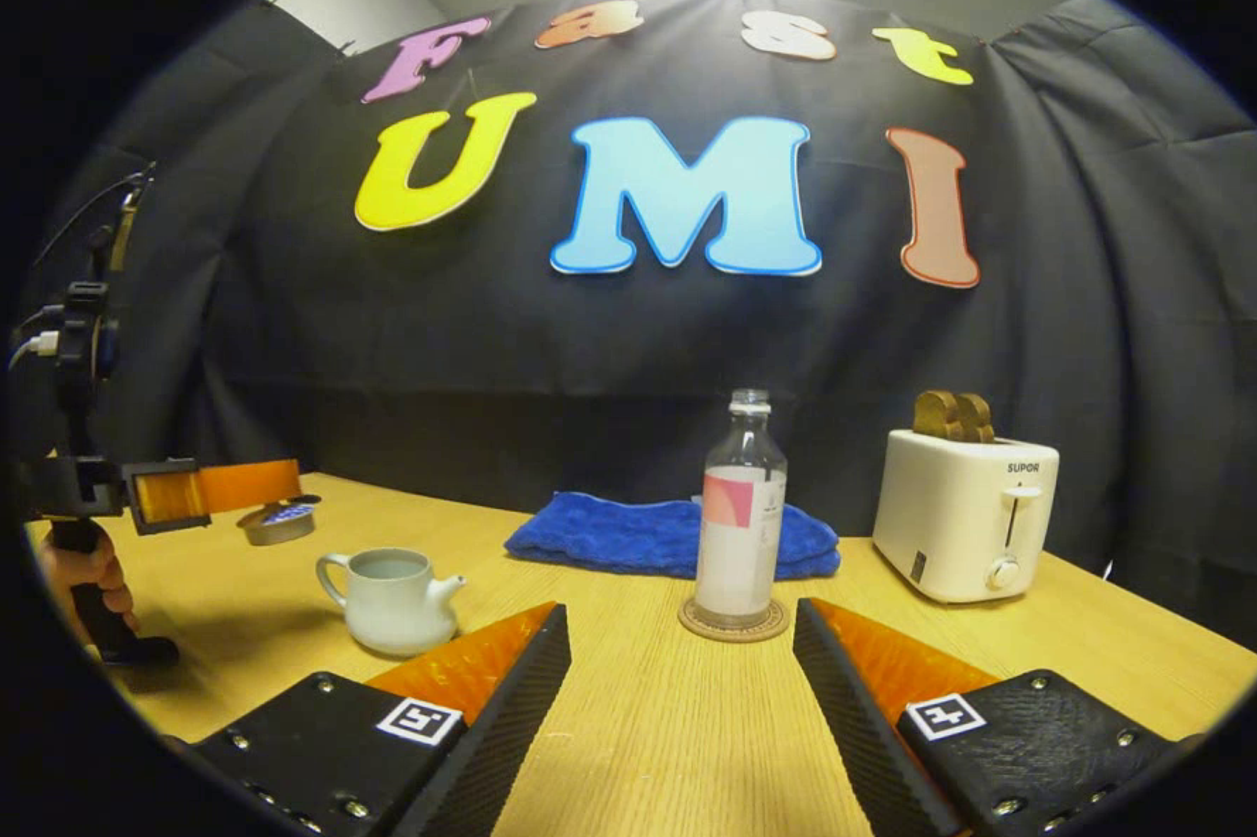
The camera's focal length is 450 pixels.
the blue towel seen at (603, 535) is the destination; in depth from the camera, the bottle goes farther
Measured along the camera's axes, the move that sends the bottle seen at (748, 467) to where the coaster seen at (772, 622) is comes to 28mm right, 149mm down and 24mm forward.
